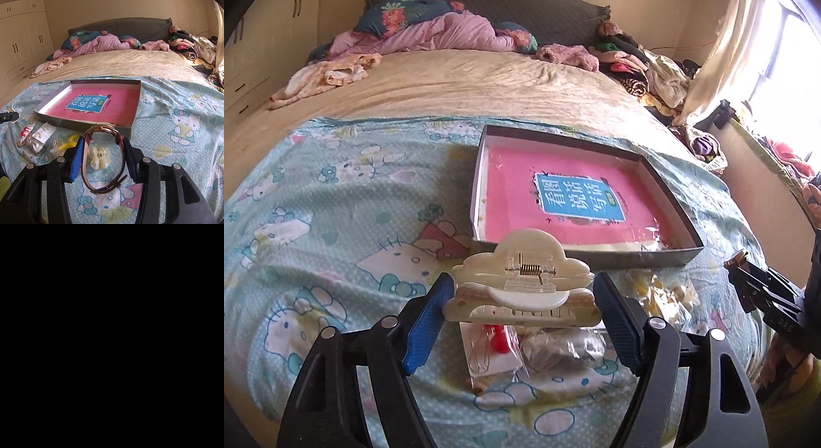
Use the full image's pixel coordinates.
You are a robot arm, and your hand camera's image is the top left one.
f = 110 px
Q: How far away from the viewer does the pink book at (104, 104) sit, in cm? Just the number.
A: 31
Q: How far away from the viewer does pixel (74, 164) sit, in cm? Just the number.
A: 7
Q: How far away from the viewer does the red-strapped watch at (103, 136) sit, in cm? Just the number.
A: 12
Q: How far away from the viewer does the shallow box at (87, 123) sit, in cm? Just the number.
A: 20
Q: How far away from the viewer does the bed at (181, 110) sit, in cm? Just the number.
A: 23
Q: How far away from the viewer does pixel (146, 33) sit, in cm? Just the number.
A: 142
